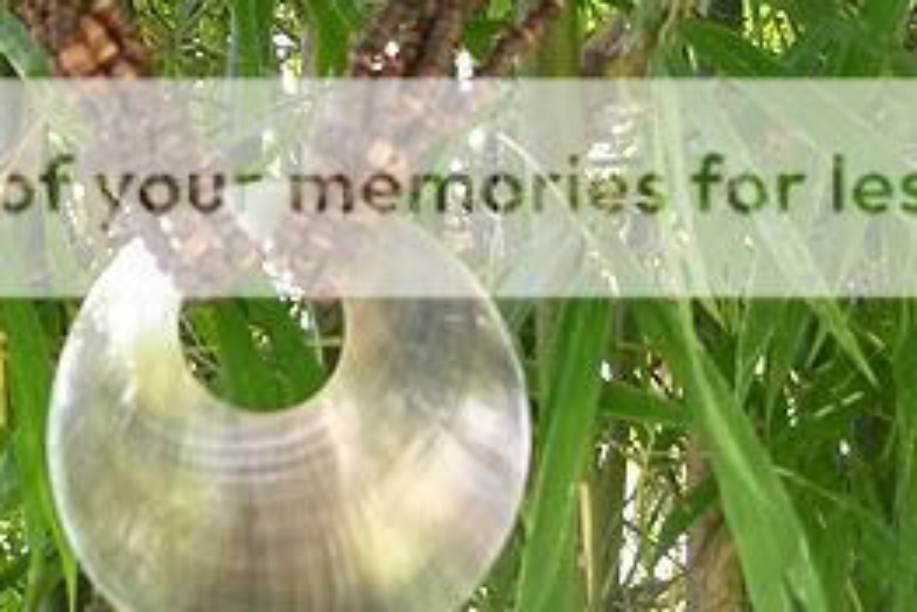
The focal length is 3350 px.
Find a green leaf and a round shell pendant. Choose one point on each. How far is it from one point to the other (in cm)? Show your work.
Green leaf: at (561, 505), depth ≈ 55.6 cm
Round shell pendant: at (295, 477), depth ≈ 49.8 cm
Gap across the image ≈ 4.8 cm
Depth gap = 55.6 - 49.8 = 5.8 cm
Distance = √(gap across the image² + depth gap²) = √(4.8² + 5.8²) = 7.5 cm
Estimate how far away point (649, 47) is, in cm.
59.5
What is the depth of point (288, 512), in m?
0.497
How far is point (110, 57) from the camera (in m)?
0.507
